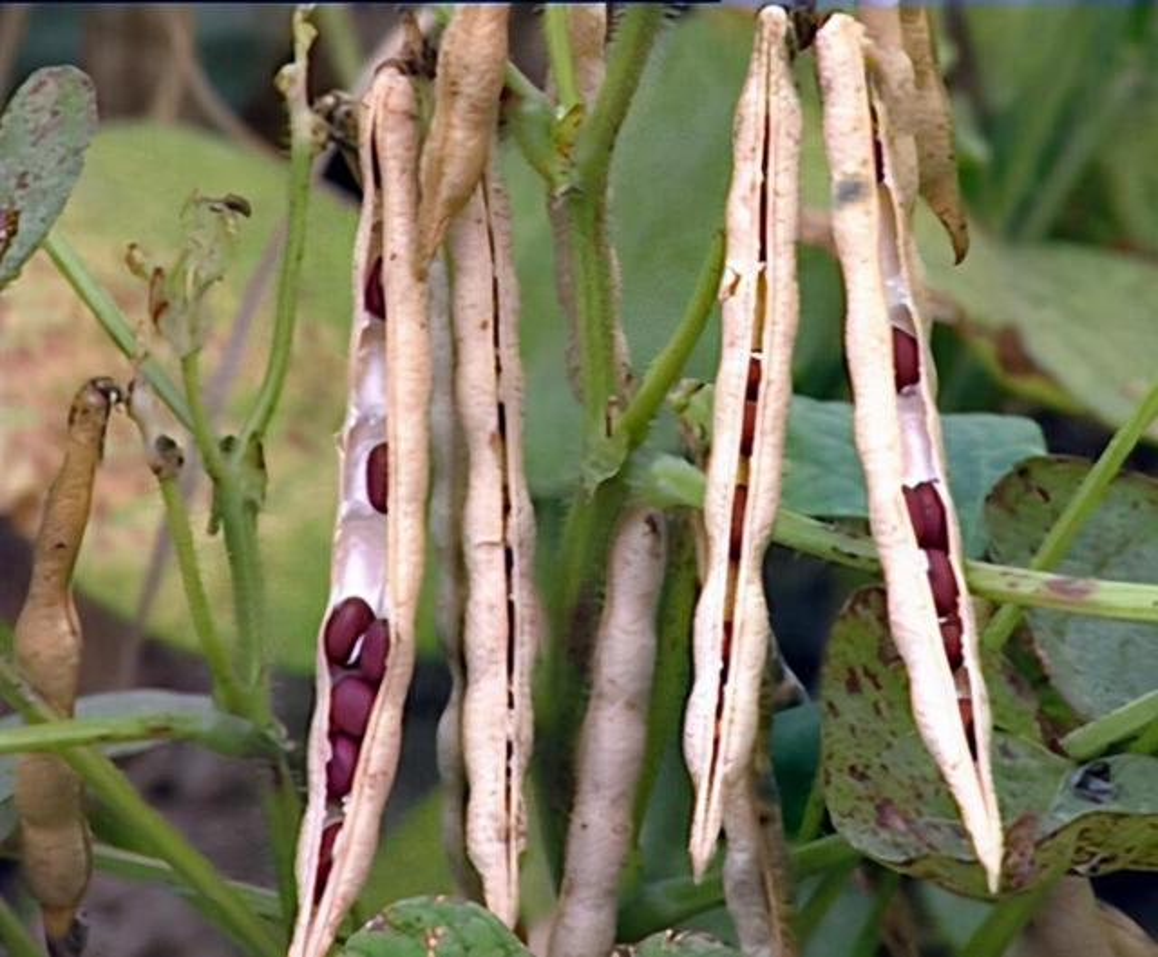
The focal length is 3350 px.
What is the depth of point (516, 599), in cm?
35.2
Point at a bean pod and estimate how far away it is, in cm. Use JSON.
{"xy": [370, 532], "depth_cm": 34.7}
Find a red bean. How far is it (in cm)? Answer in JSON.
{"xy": [326, 858], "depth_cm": 33.6}
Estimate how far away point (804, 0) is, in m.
0.34
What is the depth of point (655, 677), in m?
0.38
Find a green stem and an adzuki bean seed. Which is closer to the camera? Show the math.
Green stem: at (711, 890), depth ≈ 39.3 cm
Adzuki bean seed: at (377, 476), depth ≈ 34.7 cm
Compare the depths: 34.7 < 39.3
Closer: adzuki bean seed
